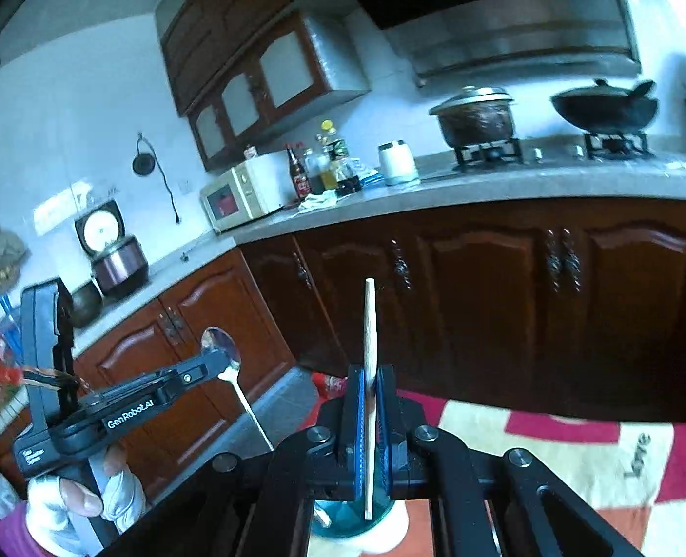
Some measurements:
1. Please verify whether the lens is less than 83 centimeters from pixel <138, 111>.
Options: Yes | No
No
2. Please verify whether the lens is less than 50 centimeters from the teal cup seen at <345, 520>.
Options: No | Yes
Yes
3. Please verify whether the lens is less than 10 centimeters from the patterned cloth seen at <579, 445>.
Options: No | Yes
No
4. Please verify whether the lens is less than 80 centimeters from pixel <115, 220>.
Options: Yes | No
No
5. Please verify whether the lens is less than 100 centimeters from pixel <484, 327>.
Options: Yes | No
Yes
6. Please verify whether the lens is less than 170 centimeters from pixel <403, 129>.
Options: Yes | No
Yes
